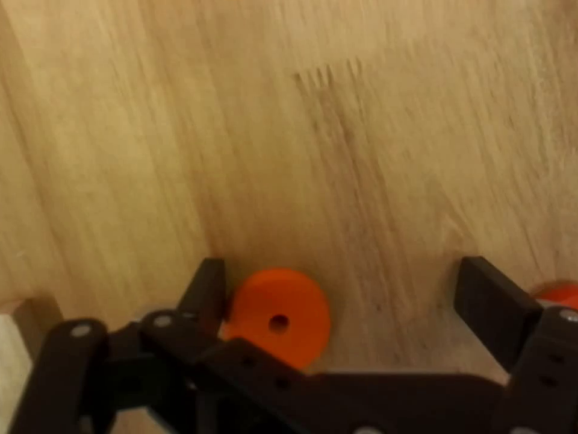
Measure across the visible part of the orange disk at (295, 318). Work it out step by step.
Actual size ≈ 3.4 cm
Opposite edges: (234, 293), (329, 333)
Apparent size = √((329 − 234)² + (333 − 293)²) = 103 px
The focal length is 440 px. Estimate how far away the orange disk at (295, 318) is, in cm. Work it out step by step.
Depth = focal length × actual size ÷ apparent size = 440 × 3.4 ÷ 103 = 14.5 cm
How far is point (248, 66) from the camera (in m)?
0.138
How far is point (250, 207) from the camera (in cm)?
14.8
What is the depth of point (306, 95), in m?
0.141
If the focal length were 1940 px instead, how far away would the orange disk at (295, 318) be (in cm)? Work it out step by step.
Depth = focal length × actual size ÷ apparent size = 1940 × 3.4 ÷ 103 = 64.0 cm
